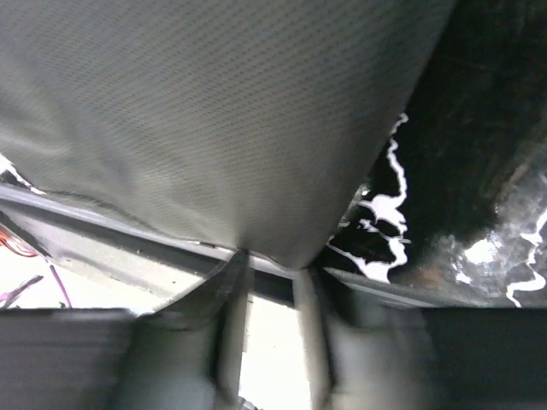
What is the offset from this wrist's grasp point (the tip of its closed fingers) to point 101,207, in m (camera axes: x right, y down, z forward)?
(-0.083, -0.020, 0.011)

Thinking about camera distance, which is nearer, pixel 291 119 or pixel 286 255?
pixel 291 119

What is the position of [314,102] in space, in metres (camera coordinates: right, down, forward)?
(0.007, -0.020, 0.063)

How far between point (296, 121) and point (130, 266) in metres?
0.218

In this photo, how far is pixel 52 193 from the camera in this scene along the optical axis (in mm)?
169

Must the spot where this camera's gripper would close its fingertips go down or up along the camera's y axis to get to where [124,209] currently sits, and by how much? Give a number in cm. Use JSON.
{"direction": "up", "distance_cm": 1.9}

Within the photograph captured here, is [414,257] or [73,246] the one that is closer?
[414,257]

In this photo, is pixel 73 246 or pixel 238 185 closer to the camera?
pixel 238 185

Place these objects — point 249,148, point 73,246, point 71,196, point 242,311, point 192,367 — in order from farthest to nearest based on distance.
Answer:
point 73,246, point 71,196, point 242,311, point 249,148, point 192,367

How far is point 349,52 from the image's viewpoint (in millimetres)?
53

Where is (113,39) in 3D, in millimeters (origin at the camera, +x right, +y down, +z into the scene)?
(-37, -38, 75)

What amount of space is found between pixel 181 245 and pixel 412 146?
0.161 metres

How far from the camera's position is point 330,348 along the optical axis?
0.200ft

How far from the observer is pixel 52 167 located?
14.4 cm

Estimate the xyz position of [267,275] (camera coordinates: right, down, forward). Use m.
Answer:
(-0.004, 0.033, 0.164)

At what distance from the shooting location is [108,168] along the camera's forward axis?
0.410 feet

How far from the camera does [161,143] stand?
0.097m

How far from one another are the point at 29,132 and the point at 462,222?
0.151 meters

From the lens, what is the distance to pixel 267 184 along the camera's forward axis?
0.290ft

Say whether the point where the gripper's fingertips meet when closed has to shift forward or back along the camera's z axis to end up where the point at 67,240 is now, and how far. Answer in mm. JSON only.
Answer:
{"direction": "forward", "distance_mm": 136}

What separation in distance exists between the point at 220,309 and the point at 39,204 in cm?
27.0

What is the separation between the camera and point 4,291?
645 mm

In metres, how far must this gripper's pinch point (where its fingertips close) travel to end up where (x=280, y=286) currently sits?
0.021

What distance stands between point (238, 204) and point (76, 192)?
0.100 m

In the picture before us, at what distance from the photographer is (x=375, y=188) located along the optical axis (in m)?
0.076

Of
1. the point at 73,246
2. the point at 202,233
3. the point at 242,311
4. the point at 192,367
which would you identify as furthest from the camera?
the point at 73,246

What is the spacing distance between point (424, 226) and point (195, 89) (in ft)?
0.201
